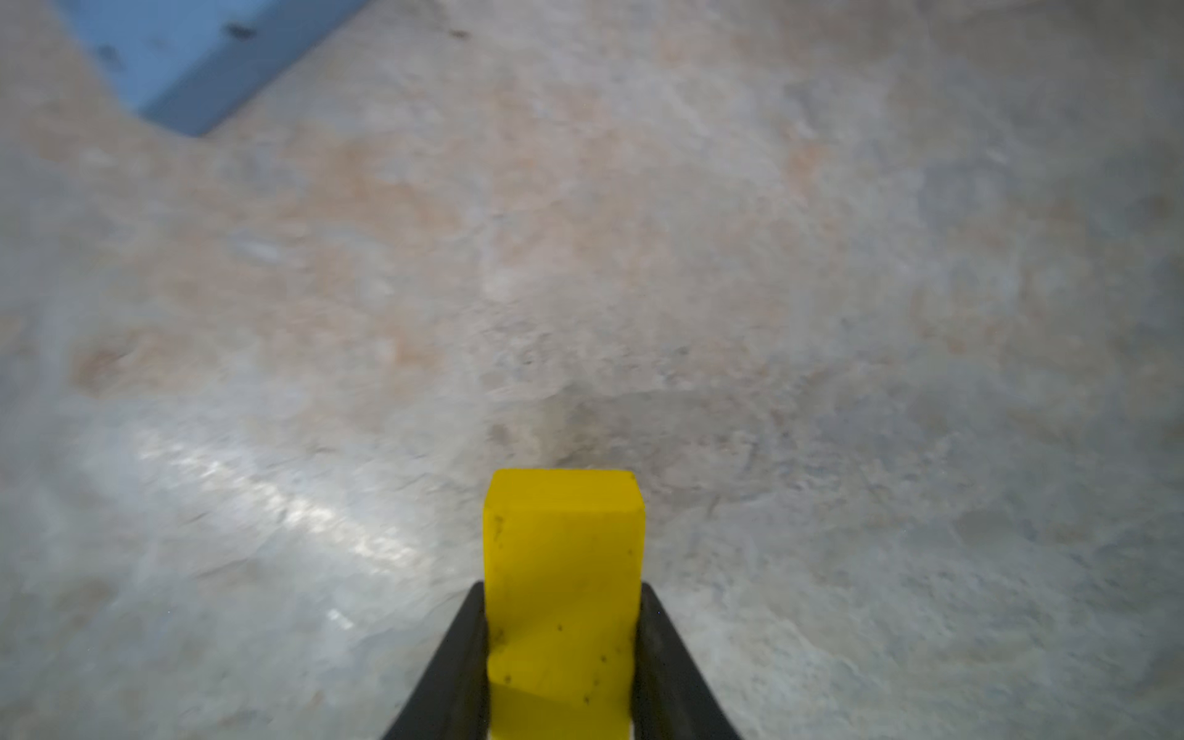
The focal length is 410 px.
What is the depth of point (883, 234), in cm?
10.1
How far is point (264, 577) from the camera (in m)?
0.114
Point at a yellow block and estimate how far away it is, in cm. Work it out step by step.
Location: (565, 520)
Opposite edges: (485, 604), (639, 604)
Span in the image = 639 − 485 = 154 px
True span ≈ 2.9 cm
Distance from the camera = focal length × true span ÷ span in the image = 410 × 2.9 ÷ 154 = 7.7 cm
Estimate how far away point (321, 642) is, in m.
0.117
